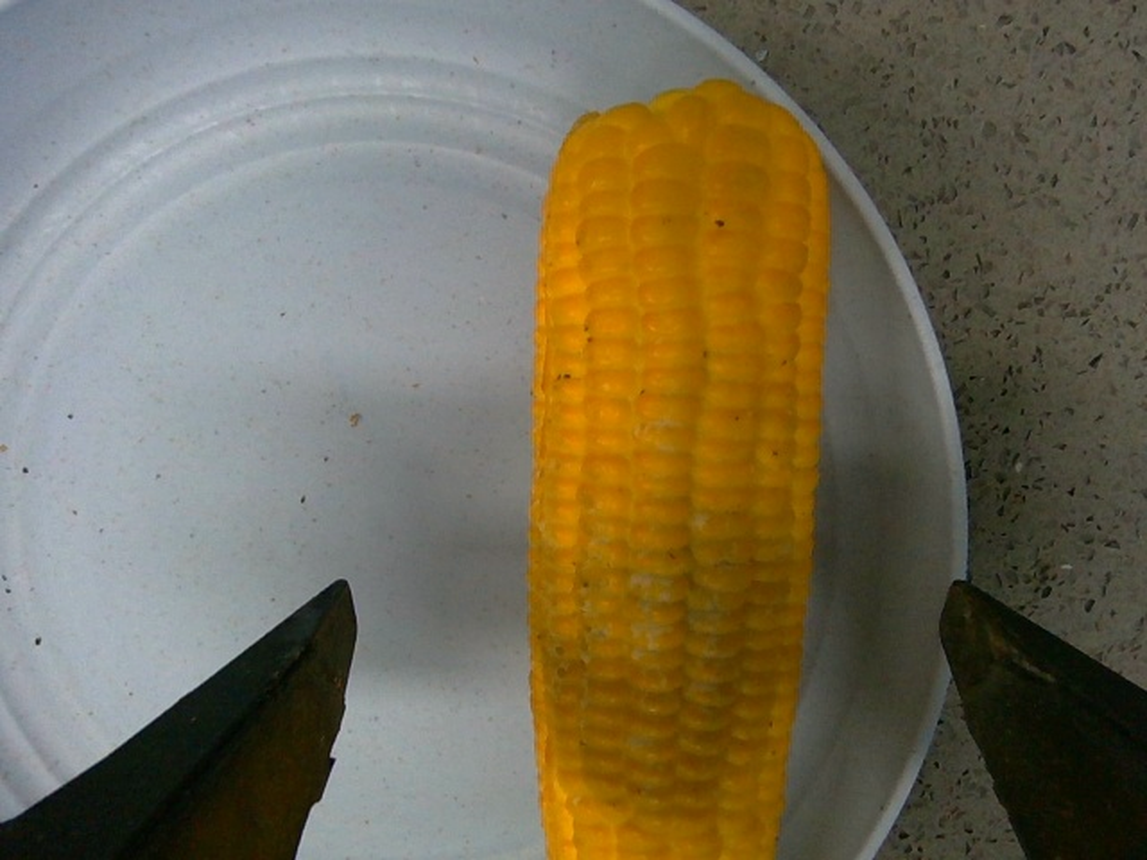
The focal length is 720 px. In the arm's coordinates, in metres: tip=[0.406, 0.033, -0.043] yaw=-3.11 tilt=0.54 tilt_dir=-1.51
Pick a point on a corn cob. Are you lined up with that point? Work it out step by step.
Corn cob: at (680, 466)
Where the gripper would land: (629, 594)
Error right in the picture ~ 0.007 m
Error up in the picture ~ 0.019 m
Picture right, in the arm's axes = (cos(yaw), sin(yaw)) = (cos(-3.11), sin(-3.11)) = (-1.000, -0.032)
Picture up, in the arm's axes = (-sin(yaw), cos(yaw)) = (0.032, -1.000)
Move = error right * picture right + error up * picture up = 0.007 * (-1.000, -0.032) + 0.019 * (0.032, -1.000) = (-0.006, -0.019) m
Goal = tip + move = (0.406, 0.033) + (-0.006, -0.019) = (0.400, 0.014) m
Distance to move = sqrt((-0.006)**2 + (-0.019)**2) = 0.01992 m
Lined up (within 0.02 m)? 0.01992 < 0.02, so yes
